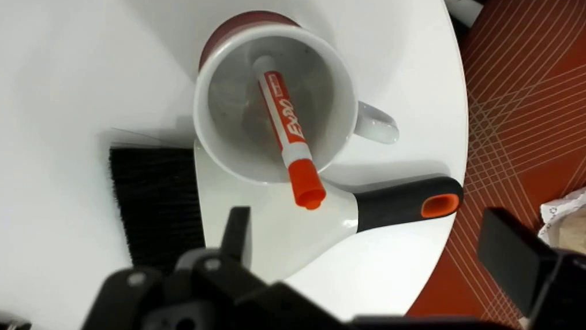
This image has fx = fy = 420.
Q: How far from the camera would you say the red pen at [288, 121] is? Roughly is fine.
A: About 27 cm.
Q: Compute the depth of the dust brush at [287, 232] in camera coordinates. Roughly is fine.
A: 37 cm.
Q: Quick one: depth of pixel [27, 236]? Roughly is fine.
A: The depth is 34 cm.
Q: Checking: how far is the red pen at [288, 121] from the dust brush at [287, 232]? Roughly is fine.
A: 13 cm
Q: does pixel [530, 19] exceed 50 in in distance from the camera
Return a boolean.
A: false
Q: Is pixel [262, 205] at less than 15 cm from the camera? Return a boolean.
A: false
